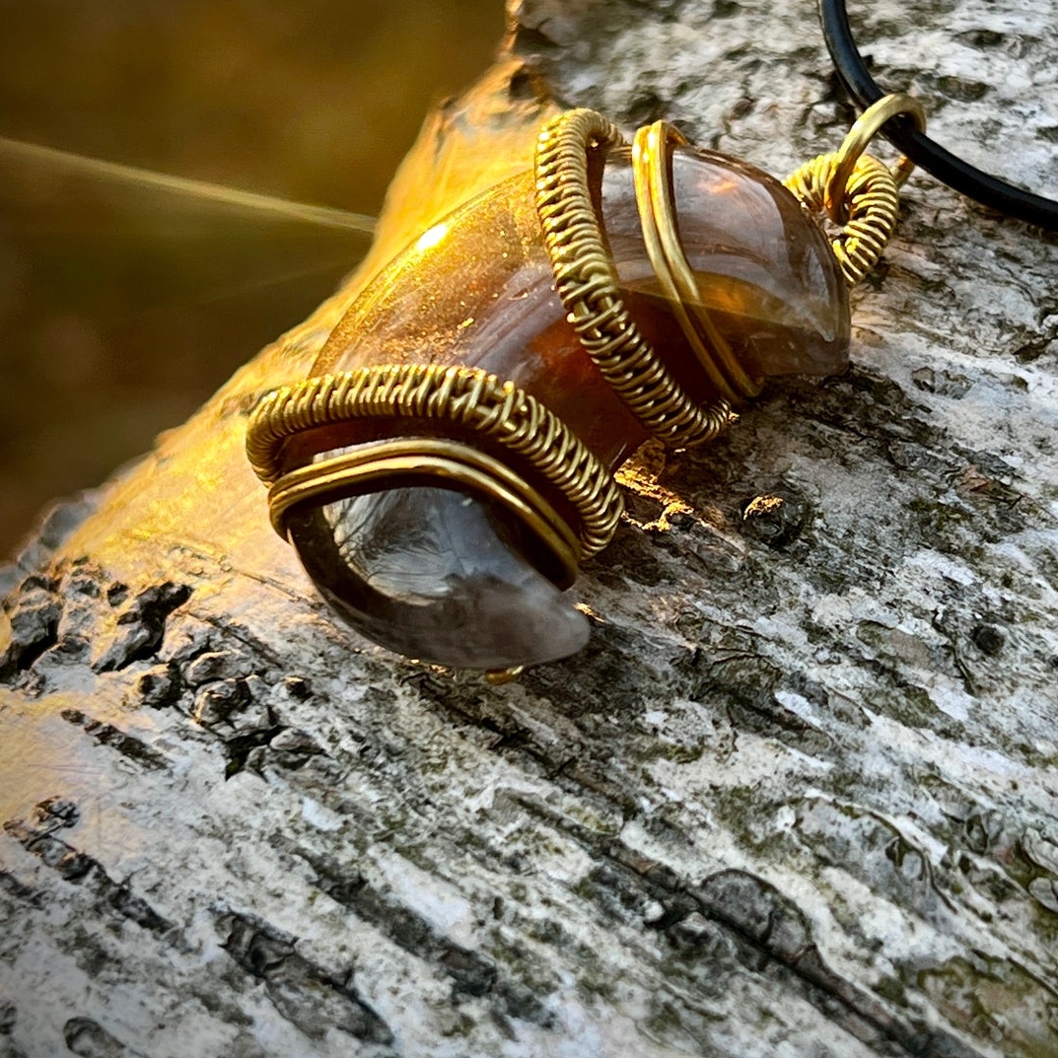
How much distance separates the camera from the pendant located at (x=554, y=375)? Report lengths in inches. 4.0
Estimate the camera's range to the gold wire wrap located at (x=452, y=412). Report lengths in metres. 0.097
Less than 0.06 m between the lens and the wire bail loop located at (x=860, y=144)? no
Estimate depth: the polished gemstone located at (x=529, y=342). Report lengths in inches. 4.0
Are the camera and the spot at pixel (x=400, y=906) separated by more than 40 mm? yes
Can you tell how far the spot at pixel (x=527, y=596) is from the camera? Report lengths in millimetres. 96
